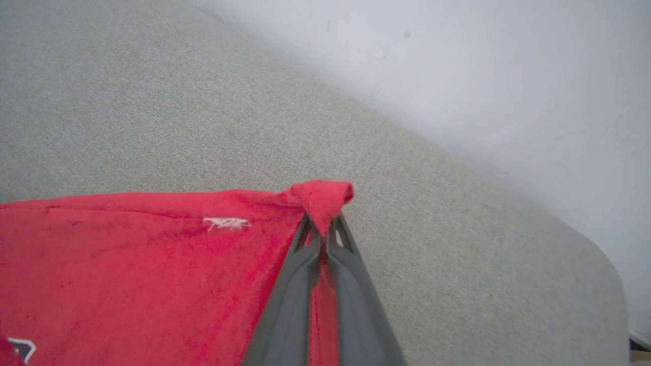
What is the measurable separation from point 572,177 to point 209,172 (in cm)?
53.3

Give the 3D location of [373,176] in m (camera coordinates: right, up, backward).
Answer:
(0.051, 0.028, -0.270)

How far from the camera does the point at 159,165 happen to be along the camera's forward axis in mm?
248

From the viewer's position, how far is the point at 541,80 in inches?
12.65

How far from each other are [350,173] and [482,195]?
149 mm

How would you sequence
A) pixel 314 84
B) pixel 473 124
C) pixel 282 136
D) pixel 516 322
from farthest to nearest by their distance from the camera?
pixel 473 124 → pixel 314 84 → pixel 282 136 → pixel 516 322

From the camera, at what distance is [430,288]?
0.215m

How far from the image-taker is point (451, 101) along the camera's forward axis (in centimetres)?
40.5

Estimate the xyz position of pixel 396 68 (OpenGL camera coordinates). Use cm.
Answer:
(11.7, 22.2, -41.2)

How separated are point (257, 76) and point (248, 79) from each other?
1.3cm

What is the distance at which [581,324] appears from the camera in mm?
217

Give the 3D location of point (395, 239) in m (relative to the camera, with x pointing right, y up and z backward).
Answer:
(0.065, -0.034, -0.235)

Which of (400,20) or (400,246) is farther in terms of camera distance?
(400,20)

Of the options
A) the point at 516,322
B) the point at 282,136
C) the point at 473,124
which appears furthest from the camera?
the point at 473,124

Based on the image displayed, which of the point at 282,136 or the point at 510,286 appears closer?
the point at 510,286

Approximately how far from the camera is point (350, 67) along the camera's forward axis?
0.455 m

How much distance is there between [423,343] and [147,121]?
349 mm

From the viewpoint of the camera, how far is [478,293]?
21.9cm

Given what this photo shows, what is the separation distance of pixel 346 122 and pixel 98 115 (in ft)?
0.927

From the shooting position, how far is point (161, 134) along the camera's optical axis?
10.54 inches

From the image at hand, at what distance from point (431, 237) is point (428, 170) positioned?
0.276ft

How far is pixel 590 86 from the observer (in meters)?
0.297

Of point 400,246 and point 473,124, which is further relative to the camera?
point 473,124
